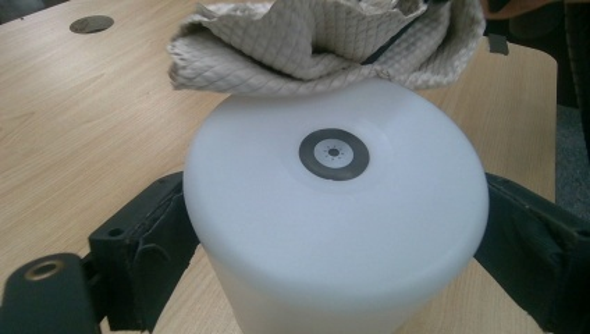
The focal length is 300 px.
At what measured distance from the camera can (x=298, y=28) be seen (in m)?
0.072

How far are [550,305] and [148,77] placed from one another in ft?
1.099

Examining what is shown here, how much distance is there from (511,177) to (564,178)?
1053mm

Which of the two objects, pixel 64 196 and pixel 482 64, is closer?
pixel 64 196

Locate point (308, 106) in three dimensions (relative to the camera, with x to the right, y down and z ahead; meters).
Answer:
(0.004, -0.016, 0.079)

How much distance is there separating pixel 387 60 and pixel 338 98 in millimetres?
25

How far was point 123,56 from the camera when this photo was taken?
12.82 inches

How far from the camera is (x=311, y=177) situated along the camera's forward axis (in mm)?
66

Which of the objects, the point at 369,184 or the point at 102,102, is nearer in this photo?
the point at 369,184

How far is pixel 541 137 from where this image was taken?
10.66 inches

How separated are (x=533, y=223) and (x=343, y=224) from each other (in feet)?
0.137

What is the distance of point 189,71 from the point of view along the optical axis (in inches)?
3.44

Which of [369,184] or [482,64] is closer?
[369,184]

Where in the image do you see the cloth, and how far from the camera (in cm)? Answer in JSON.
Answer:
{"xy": [320, 42], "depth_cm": 8.2}

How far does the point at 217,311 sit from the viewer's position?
0.166 m

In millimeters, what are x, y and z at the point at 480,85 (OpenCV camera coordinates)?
(198, -86, 317)

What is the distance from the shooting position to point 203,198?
2.43 inches

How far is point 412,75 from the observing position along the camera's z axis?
0.100m
